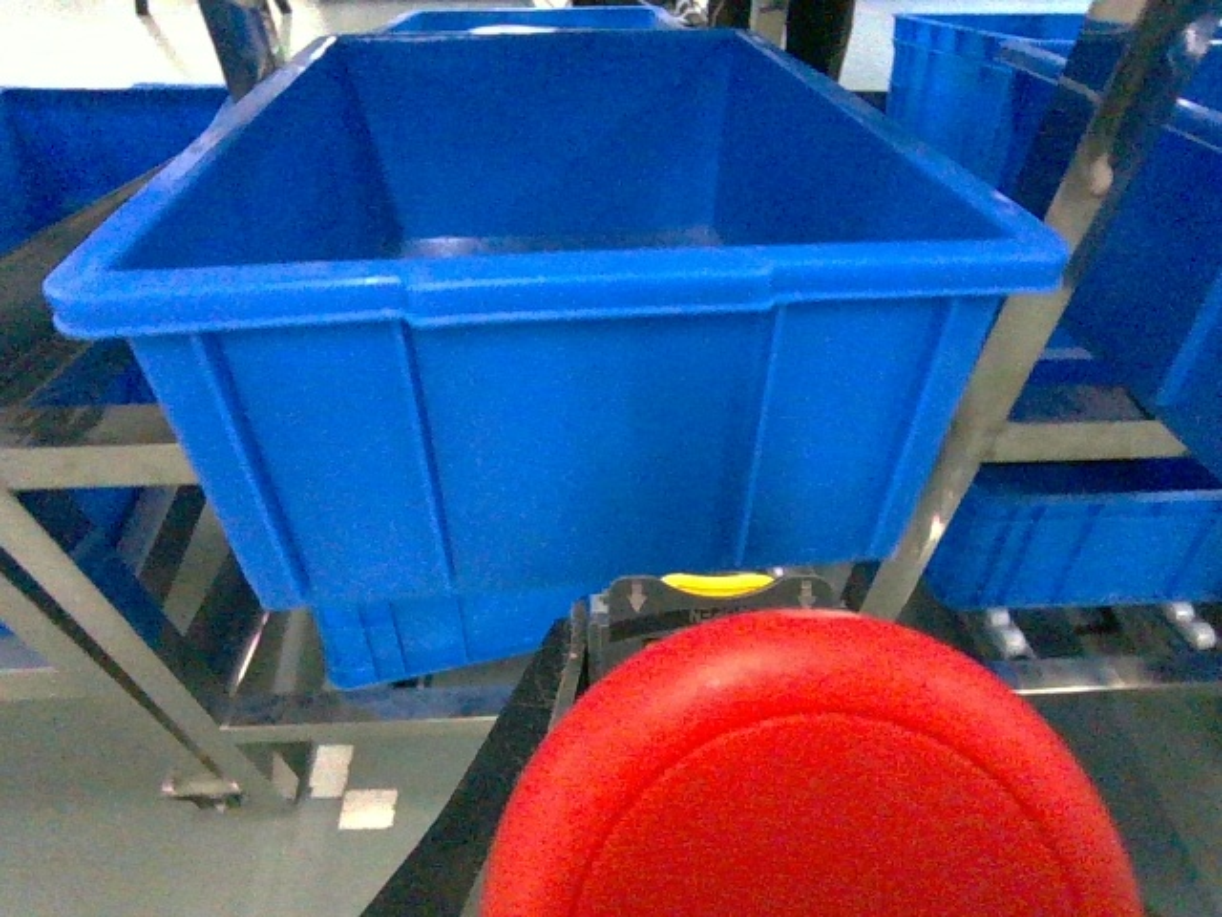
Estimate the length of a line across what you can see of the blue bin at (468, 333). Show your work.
True size ≈ 33.0 cm
Endpoints: (169, 412), (994, 195)
Size in pixels = √((994 - 169)² + (412 - 195)²) = 853 px
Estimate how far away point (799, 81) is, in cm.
49.8
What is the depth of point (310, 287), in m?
0.24
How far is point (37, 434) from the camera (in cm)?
48.3
